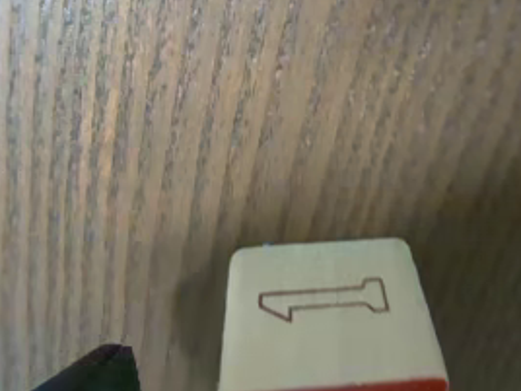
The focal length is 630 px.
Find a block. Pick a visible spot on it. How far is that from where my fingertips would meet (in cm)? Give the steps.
Where the fingertips would meet: at (334, 380), depth: about 9.5 cm
Block: at (333, 380), depth: about 8.0 cm
Forward = object depth - fingertip depth = 8.0 - 9.5 = -1.5 cm
Right of the fingertips: about 0.0 cm
Down from the fingertips: about -0.5 cm
Straight-line distance = sqrt(forward^2 + right^2 + down^2) = sqrt((-1.5)^2 + 0.0^2 + (-0.5)^2) = 1.6 cm
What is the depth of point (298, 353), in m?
0.084
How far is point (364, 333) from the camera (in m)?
0.087
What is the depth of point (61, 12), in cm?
8.3
